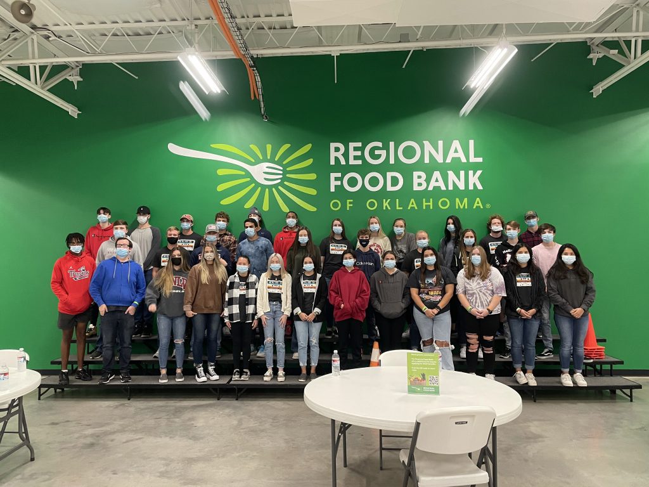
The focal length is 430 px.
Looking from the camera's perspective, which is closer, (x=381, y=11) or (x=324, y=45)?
(x=381, y=11)

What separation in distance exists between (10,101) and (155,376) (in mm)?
5063

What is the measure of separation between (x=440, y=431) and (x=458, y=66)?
6.00m

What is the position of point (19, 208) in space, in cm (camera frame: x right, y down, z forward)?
(-484, -56, 681)

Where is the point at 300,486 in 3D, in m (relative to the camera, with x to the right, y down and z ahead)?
(-0.18, 1.81, 3.20)

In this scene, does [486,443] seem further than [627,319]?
No

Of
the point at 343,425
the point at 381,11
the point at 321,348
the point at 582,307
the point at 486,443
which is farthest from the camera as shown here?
the point at 321,348

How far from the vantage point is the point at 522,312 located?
16.7ft

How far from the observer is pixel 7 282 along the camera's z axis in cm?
675

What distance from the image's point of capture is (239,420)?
4.59 meters

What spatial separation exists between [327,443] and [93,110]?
6.19 m

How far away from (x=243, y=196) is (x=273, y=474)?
4.30 metres

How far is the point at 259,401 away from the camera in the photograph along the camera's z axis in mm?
5246

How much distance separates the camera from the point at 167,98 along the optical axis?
22.5ft

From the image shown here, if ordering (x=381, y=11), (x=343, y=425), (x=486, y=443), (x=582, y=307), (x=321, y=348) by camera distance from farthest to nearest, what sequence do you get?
1. (x=321, y=348)
2. (x=582, y=307)
3. (x=381, y=11)
4. (x=343, y=425)
5. (x=486, y=443)

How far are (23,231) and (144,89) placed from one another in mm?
2949

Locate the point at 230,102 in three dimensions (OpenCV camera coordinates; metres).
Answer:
(-1.49, -2.24, 6.81)

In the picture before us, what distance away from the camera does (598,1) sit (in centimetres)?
374

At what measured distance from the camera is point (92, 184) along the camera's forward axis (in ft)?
22.4

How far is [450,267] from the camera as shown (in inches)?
239

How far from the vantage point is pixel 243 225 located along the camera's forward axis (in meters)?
6.73

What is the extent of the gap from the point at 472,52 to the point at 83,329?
6892mm

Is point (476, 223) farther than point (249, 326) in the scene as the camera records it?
Yes
